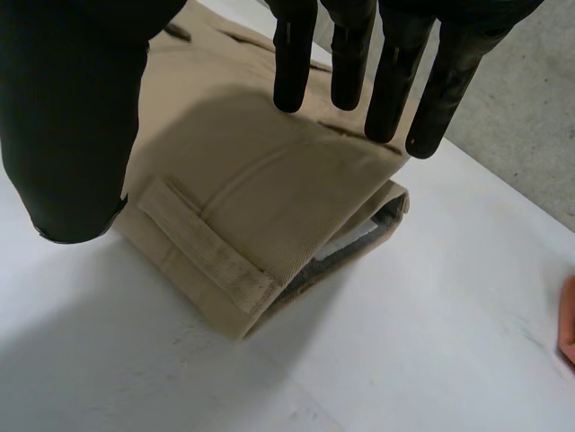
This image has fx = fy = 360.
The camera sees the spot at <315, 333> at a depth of 15.6 cm.
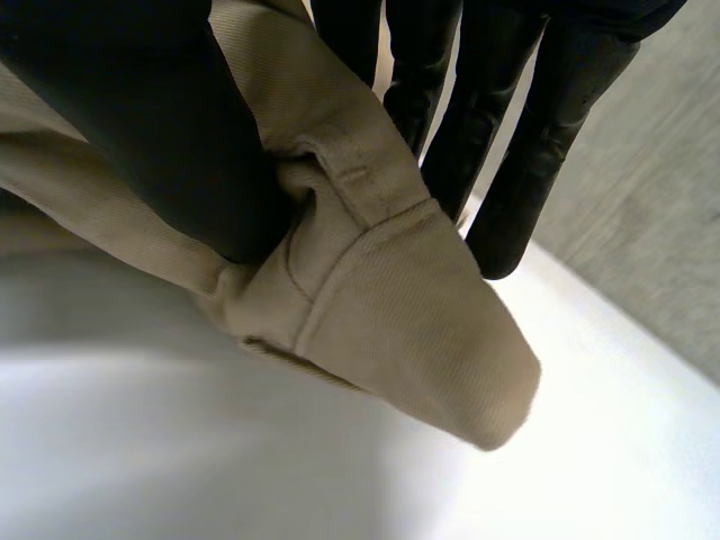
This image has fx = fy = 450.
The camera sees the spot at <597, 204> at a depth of 59.2 cm.
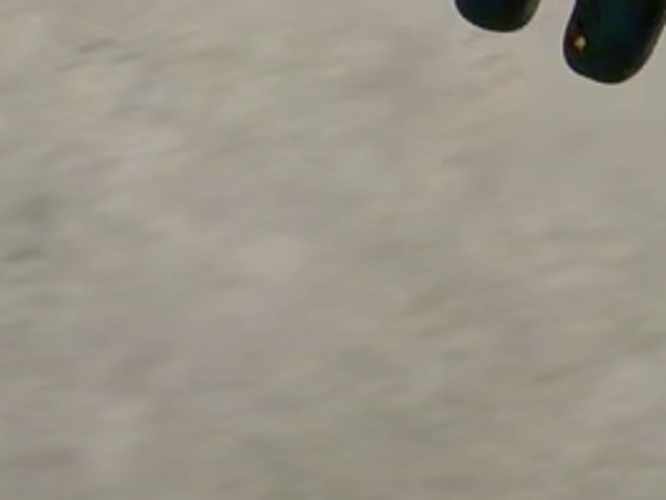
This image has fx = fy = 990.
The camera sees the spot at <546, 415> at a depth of 80.4 cm.
